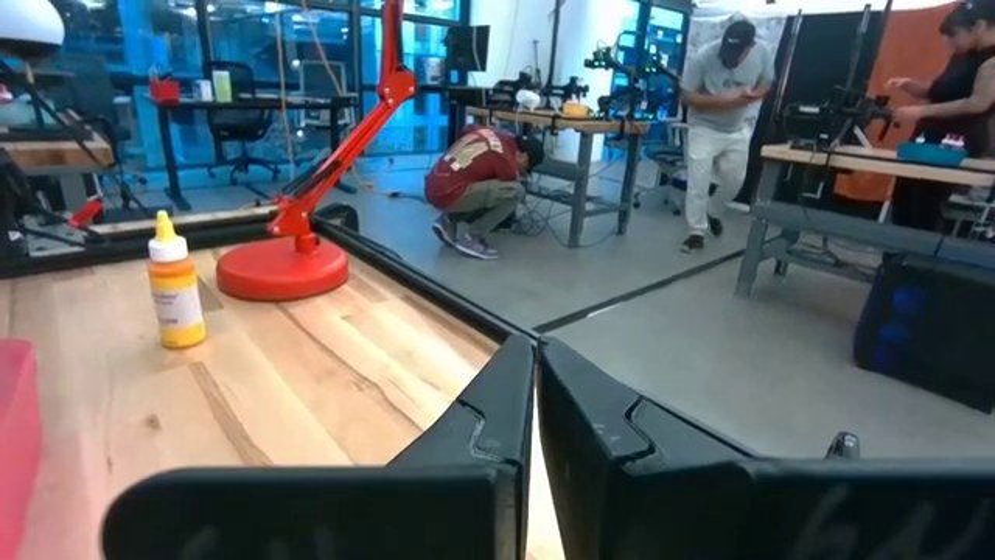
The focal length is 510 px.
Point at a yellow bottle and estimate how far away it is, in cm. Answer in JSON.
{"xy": [171, 265], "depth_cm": 42.5}
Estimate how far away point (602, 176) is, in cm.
398.1
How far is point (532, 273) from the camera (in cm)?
262.2
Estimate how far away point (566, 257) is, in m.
2.890
